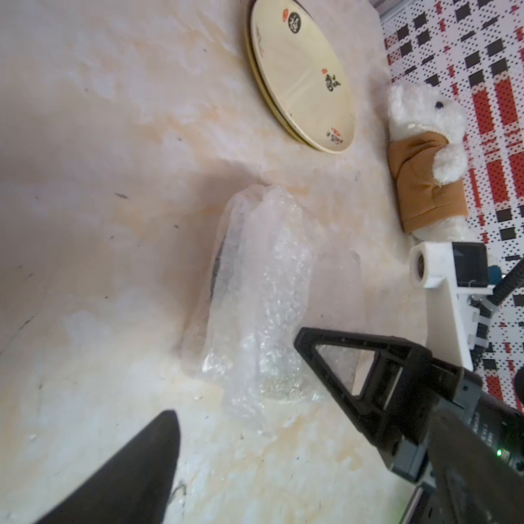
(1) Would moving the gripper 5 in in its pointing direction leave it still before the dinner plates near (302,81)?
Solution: yes
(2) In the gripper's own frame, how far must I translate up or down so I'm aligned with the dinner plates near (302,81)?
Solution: 4.1 in up
